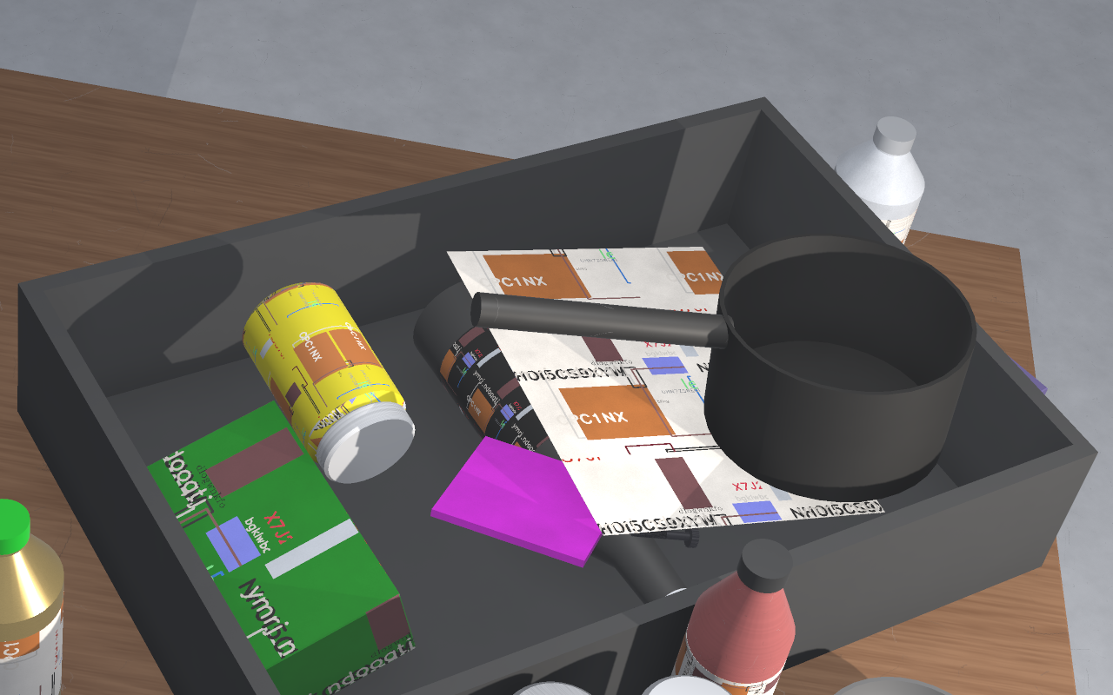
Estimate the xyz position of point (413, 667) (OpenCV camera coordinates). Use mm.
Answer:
(-91, 203, 1410)

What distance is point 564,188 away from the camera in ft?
5.38

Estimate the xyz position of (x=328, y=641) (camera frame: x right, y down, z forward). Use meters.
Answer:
(-0.136, 0.176, 1.326)

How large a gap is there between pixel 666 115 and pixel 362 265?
1645 millimetres

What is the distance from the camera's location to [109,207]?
5.490 ft

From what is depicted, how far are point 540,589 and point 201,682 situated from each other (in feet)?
0.85

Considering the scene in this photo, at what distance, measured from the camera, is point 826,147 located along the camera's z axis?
318.5cm

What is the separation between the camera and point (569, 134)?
3.10m

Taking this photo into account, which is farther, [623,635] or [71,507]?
[71,507]

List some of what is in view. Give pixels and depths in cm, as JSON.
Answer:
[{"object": "tile", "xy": [521, 502], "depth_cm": 140.6}, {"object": "pot", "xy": [815, 335], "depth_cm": 157.1}]

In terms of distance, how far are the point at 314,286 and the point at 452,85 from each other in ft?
5.69

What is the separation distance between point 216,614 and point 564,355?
1.165 ft

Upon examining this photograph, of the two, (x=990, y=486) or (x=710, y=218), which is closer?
(x=990, y=486)

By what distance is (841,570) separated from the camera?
55.39 inches

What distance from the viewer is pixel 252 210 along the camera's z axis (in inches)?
66.85

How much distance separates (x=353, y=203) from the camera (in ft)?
5.05

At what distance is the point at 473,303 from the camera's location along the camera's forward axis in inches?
54.86

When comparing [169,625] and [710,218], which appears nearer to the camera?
[169,625]
